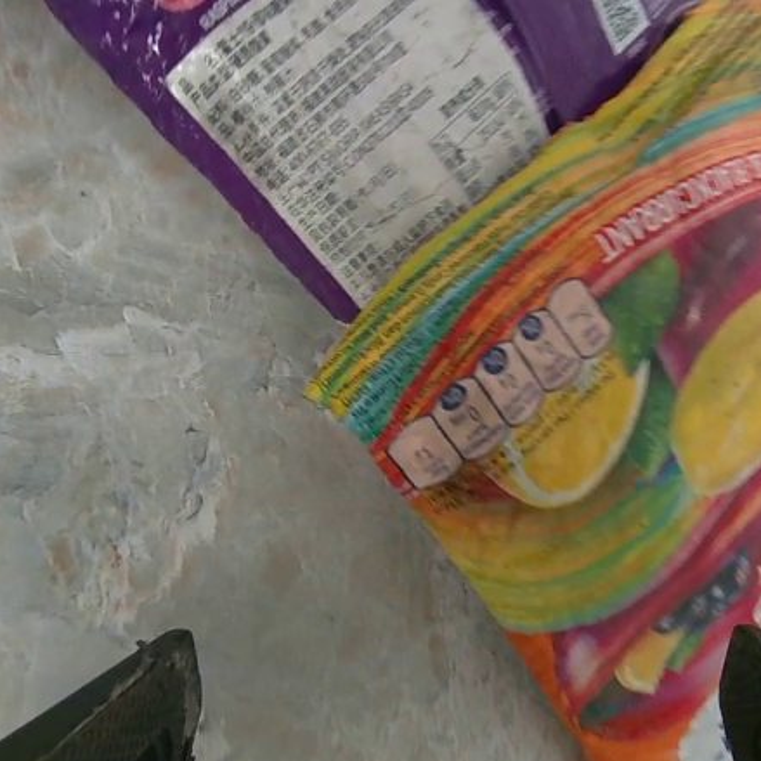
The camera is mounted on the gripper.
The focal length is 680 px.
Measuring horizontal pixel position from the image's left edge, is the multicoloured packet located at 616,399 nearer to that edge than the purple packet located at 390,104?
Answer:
No
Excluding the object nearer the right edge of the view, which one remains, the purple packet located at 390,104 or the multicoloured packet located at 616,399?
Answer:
The purple packet
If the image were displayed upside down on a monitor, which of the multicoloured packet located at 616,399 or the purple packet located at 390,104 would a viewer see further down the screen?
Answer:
The purple packet
